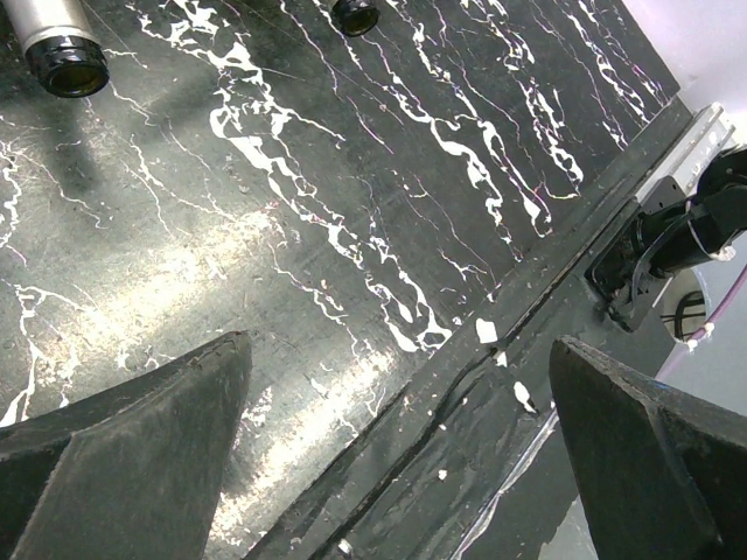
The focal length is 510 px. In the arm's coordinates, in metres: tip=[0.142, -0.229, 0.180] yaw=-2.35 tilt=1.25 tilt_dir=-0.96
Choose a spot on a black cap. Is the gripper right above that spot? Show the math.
Black cap: pixel (67, 58)
Going straight down, the gripper lands at: (259, 397)
Offset right in the image: about -0.112 m
Offset up in the image: about 0.119 m
Image right, in the arm's axes = (cos(yaw), sin(yaw)) = (cos(-2.35), sin(-2.35)) = (-0.703, -0.711)
Image up, in the arm's axes = (-sin(yaw), cos(yaw)) = (0.711, -0.703)
Move = offset right * image right + offset up * image up = -0.112 * (-0.703, -0.711) + 0.119 * (0.711, -0.703) = (0.163, -0.004) m
Goal = tip + move = (0.142, -0.229) + (0.163, -0.004) = (0.305, -0.233) m
Length of the move = sqrt(0.163^2 + (-0.004)^2) = 0.163 m
Lined up (within 0.02 m)? 0.163 >= 0.02, so no
